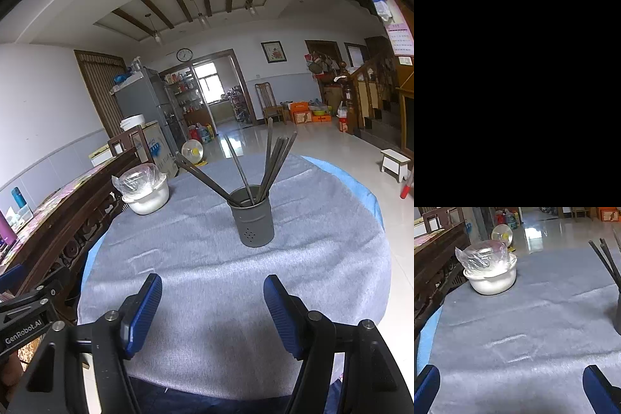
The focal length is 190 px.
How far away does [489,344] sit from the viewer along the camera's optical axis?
0.431 m

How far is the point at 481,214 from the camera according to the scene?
260.9cm

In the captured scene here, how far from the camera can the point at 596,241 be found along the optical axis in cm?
252.9

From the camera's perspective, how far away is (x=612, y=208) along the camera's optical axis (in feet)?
10.942

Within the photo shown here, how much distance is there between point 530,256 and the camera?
0.818m

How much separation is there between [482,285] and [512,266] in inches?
4.24

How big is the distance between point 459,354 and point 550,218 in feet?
14.672

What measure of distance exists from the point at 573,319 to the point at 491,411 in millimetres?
278

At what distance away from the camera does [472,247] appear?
56.2cm

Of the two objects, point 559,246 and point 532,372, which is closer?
point 532,372

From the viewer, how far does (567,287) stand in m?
0.564

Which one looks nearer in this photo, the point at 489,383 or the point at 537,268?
the point at 489,383

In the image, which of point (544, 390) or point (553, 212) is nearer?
point (544, 390)

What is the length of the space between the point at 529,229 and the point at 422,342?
361.2cm

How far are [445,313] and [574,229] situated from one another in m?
3.305

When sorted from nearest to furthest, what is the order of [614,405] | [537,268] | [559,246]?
[614,405], [537,268], [559,246]

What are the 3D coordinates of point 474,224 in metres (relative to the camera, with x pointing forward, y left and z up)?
(2.373, 0.566, 1.151)

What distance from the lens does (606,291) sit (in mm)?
512

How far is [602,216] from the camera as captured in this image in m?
3.406

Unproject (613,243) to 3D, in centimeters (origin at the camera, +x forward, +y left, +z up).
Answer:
(240.9, -137.3, 96.1)

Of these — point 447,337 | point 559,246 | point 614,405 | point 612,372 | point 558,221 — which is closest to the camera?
point 614,405

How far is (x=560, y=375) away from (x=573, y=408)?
71 millimetres

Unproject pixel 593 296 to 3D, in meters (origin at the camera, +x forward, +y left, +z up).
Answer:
(0.507, -0.209, 0.040)
